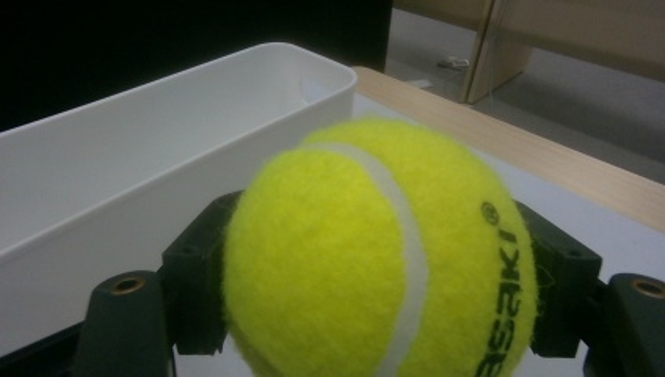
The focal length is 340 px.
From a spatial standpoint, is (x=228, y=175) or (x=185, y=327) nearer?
(x=185, y=327)

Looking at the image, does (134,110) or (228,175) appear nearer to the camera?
(228,175)

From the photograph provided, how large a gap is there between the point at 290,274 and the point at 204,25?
1.194m

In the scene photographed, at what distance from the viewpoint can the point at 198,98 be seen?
9.53 inches

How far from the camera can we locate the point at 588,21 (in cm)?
122.6

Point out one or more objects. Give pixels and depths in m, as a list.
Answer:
- ball (377, 252): 0.044 m

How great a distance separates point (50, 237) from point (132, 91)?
11.3 centimetres

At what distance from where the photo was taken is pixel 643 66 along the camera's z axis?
3.859 feet

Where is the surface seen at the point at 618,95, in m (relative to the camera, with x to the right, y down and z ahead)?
(1.485, -0.487, 1.745)

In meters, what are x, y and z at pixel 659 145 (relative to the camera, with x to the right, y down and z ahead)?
(1.406, -0.189, 1.450)

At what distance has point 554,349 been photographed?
0.076 metres

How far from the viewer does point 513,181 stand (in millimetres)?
288

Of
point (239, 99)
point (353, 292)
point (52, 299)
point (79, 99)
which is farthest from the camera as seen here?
point (79, 99)

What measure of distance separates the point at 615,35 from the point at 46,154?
1617mm

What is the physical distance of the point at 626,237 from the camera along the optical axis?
0.793 ft

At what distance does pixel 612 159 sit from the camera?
138.9 cm

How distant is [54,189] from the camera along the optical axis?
202 millimetres

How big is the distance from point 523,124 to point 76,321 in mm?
1769
